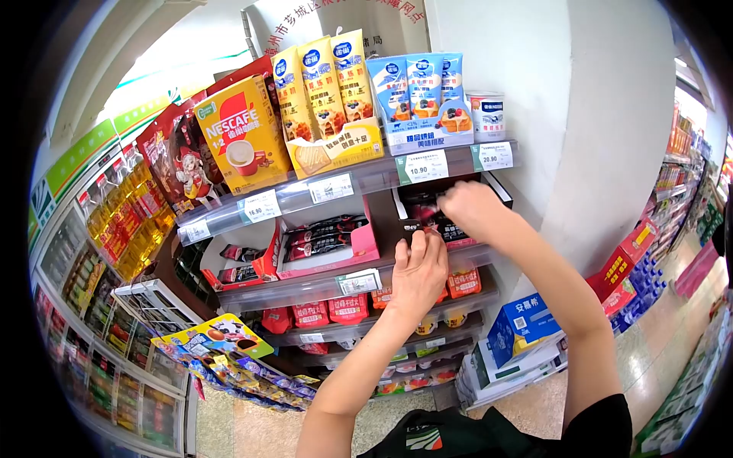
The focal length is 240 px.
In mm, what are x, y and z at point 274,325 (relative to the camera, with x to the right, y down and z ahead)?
(-278, 221, 505)

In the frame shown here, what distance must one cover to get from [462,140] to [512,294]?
0.408m

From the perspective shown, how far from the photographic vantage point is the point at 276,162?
11.13 inches

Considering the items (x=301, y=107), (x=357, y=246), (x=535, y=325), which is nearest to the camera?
(x=301, y=107)

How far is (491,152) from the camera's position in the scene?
30.7 centimetres

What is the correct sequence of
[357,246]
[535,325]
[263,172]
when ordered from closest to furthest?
[263,172] → [357,246] → [535,325]

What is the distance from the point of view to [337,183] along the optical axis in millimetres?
309

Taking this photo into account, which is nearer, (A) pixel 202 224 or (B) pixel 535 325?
(A) pixel 202 224

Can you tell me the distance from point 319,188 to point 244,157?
0.118 meters

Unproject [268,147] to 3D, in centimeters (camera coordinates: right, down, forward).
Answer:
(-15.5, -11.5, 26.4)

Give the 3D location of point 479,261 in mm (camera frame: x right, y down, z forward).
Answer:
(215, 58, 514)

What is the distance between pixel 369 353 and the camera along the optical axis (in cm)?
30.2

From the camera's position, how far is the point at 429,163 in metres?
0.307

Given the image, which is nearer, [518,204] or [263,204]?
[263,204]

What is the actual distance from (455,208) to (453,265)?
0.802 feet

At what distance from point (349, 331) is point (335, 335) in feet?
0.149

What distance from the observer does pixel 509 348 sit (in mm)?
520

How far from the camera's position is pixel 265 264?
0.364m

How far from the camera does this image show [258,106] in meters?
0.221

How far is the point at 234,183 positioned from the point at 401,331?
325mm

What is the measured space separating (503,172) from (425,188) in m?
0.182

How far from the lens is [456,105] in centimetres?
27.2
